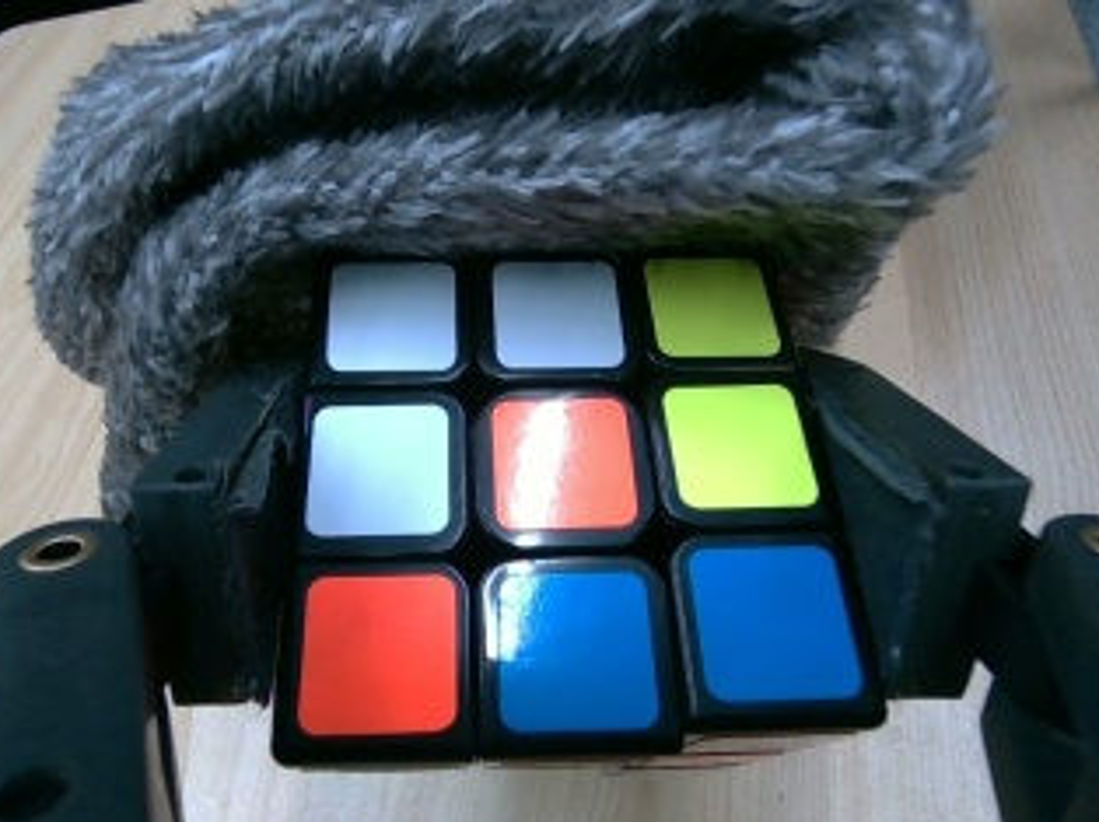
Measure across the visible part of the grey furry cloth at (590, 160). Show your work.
Real size ≈ 12.6 cm
Edges: (35, 295), (988, 64)
Apparent size = √((988 - 35)² + (295 - 64)²) = 981 px
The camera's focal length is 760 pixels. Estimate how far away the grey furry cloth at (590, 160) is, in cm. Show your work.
Distance = focal length × real size / apparent size = 760 × 12.6 / 981 = 9.8 cm
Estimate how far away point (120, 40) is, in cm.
45.7
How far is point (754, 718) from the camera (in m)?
0.073
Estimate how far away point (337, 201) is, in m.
0.098
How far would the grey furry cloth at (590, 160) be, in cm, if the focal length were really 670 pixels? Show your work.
Distance = focal length × real size / apparent size = 670 × 12.6 / 981 = 8.6 cm
